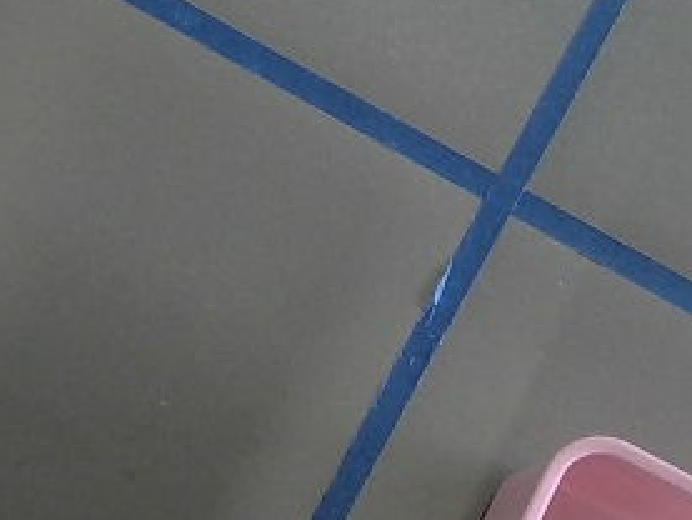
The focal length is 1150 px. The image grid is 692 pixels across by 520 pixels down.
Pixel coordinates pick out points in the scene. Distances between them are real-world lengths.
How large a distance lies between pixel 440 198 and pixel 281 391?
83 millimetres

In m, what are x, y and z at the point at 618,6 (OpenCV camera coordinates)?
(0.093, -0.087, 0.396)

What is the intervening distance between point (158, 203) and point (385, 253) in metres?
0.076

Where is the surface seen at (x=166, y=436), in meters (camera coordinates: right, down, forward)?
(-0.057, 0.056, 0.371)

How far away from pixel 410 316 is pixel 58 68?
0.459 ft

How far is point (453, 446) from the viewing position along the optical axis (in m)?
0.373

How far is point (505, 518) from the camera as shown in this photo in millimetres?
316

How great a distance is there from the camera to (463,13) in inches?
15.49

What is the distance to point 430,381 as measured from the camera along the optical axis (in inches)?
14.80

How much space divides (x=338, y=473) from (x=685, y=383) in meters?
0.119

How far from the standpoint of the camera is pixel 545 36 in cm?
39.3

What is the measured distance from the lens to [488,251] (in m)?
0.383

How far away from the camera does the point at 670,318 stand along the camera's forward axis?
381 mm

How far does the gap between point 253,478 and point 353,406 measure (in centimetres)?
3.9

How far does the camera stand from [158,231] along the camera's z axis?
0.380 metres

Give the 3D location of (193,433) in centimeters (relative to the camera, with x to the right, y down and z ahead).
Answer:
(-4.9, 5.6, 37.1)

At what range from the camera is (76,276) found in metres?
0.377

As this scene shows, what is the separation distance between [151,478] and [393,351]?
0.087 meters
